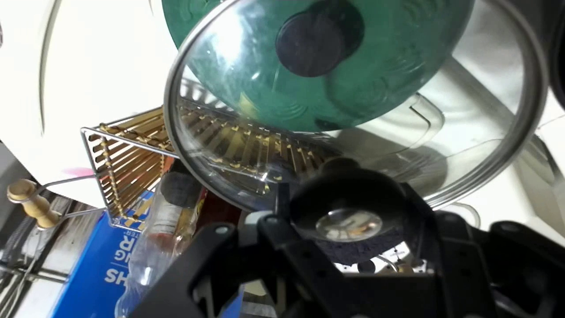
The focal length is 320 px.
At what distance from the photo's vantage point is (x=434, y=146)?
37.8 centimetres

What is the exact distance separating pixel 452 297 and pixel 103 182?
15.59 inches

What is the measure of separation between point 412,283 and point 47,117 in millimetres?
586

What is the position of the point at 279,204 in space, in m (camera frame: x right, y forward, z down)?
(-0.002, 0.140, 0.019)

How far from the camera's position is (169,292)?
3.41 inches

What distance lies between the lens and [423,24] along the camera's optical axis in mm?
247

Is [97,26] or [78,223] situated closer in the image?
[97,26]

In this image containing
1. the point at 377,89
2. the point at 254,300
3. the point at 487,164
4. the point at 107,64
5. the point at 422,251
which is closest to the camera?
the point at 422,251

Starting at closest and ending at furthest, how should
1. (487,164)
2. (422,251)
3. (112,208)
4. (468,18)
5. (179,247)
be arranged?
1. (422,251)
2. (487,164)
3. (468,18)
4. (179,247)
5. (112,208)

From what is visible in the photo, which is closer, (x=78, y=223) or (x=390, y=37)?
(x=390, y=37)

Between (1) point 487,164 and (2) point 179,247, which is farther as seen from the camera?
(2) point 179,247

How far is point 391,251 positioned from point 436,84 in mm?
244

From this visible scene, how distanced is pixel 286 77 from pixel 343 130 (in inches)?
4.61

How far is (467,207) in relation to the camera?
1.251ft

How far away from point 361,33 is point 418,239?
0.178 m

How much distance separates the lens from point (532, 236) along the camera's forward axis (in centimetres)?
11.3

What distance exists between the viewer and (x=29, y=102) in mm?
496

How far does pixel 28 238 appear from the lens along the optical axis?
1590 mm

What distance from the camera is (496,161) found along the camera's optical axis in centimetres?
18.5

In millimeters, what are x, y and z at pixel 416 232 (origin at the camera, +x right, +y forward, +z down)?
(56, 138, 30)

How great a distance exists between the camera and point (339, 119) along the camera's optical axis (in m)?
0.334

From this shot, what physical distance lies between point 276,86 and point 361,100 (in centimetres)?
8.2

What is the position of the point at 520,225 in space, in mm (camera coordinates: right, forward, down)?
(85, 117, 23)
